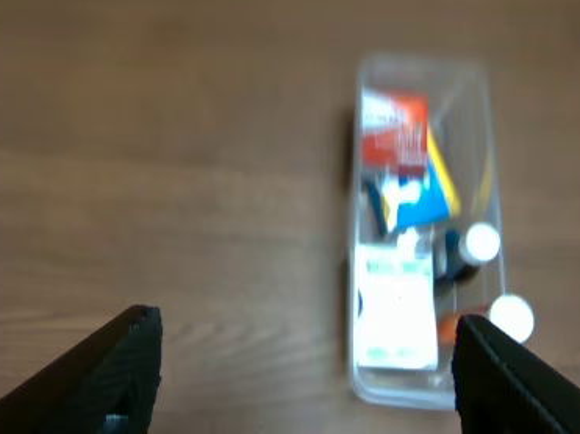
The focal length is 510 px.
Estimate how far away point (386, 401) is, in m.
0.474
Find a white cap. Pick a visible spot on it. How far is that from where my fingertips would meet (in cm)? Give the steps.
Where the fingertips would meet: at (300, 334), depth: about 9.5 cm
White cap: at (510, 314), depth: about 37.6 cm
Forward = object depth - fingertip depth = 37.6 - 9.5 = 28.1 cm
Right of the fingertips: about 15.3 cm
Down from the fingertips: about 8.5 cm
Distance = sqrt(forward^2 + right^2 + down^2) = sqrt(28.1^2 + 15.3^2 + 8.5^2) = 33.1 cm
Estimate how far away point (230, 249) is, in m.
0.518
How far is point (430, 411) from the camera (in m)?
0.482
